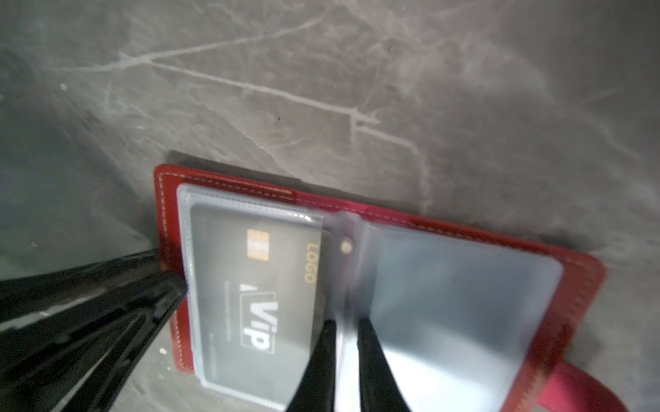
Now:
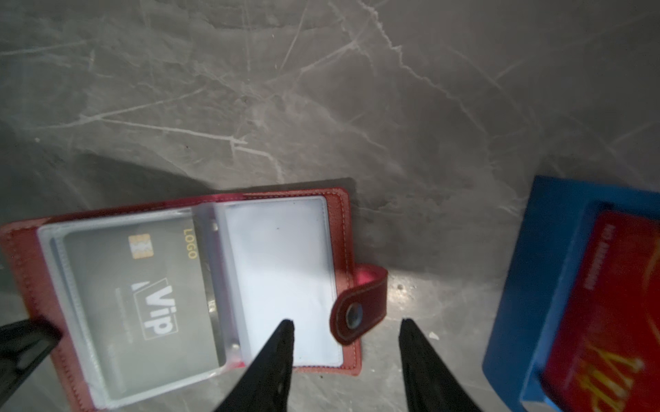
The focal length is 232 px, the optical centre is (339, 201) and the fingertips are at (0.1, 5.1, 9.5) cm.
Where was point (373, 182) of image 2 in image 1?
[593, 211]
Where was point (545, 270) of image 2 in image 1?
out of view
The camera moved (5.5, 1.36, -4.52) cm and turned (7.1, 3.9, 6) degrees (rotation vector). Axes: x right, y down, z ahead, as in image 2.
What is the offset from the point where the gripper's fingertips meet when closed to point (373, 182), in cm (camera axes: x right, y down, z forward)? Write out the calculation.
Match in image 1: (593, 211)
Lens distortion: small
With the camera's turn undone = (593, 211) rotated by (-7.1, -3.9, -6) degrees = (563, 214)
Disparity in x = 563 - 373 = 190 px
Pixels from centre = 563 - 339 = 224 px
Depth = (focal length · move right - pixels from centre · move ahead) / disparity = (232 · 5.5 - 224 · (-4.52)) / 190 = (1276 - (-1012.48)) / 190 = 2288.48 / 190 = 12.0 cm
Right of the camera = (x - centre x) · depth / focal length = (373 - 339) · 12.0 / 232 = 1.8 cm
Down from the camera = (y - centre y) · depth / focal length = (182 - 201) · 12.0 / 232 = -1.0 cm
From the fingertips = (right, down, depth) - fingertips = (1.8, -1.0, 12.0) - (0.1, 5.1, 9.5) = (1.7, -6.1, 2.5) cm
Between the fingers? no
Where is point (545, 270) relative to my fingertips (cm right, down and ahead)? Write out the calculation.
Match in image 1: out of view, so can't triangulate
Depth ≈ 10.5 cm
Right of the camera ≈ 9.3 cm
Down from the camera ≈ 2.9 cm
From the fingertips = (right, down, depth) - fingertips = (9.3, 2.9, 10.5) - (0.1, 5.1, 9.5) = (9.2, -2.2, 1.0) cm
Between the fingers? no
